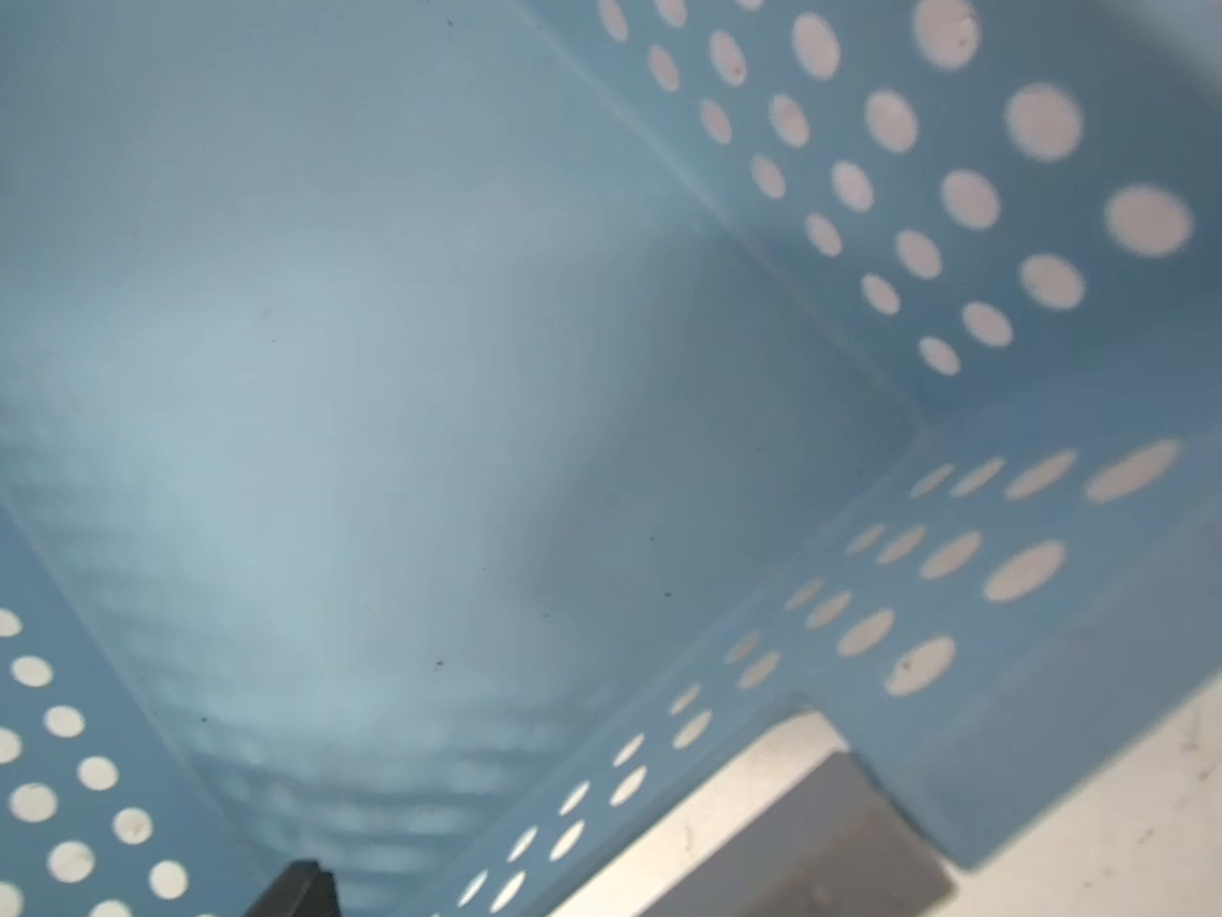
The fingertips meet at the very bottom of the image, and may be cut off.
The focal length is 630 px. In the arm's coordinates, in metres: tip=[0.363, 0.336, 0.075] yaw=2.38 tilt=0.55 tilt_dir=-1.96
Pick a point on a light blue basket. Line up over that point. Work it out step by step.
Light blue basket: pixel (319, 410)
Spot straight below the gripper: (551, 834)
Offset right in the image ≈ -0.065 m
Offset up in the image ≈ 0.081 m
Image right, in the arm's axes = (cos(yaw), sin(yaw)) = (cos(2.38), sin(2.38)) = (-0.724, 0.690)
Image up, in the arm's axes = (-sin(yaw), cos(yaw)) = (-0.690, -0.724)
Move = offset right × image right + offset up × image up = -0.065 × (-0.724, 0.690) + 0.081 × (-0.690, -0.724) = (-0.009, -0.103) m
Goal = tip + move = (0.363, 0.336) + (-0.009, -0.103) = (0.354, 0.233) m
Length of the move = √((-0.009)² + (-0.103)²) = 0.103 m
Lined up already (within 0.02 m)? 0.103 ≥ 0.02, so no
